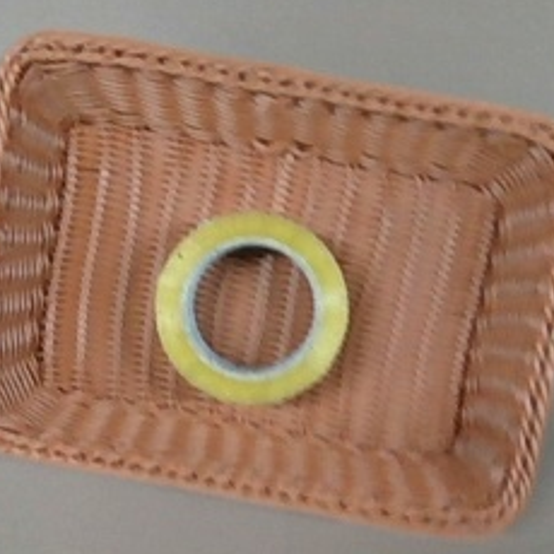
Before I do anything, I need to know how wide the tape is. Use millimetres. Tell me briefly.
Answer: Probably around 114mm.
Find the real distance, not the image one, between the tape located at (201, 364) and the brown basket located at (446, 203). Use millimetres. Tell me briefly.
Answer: ~184mm
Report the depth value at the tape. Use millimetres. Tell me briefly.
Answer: Close to 568mm.
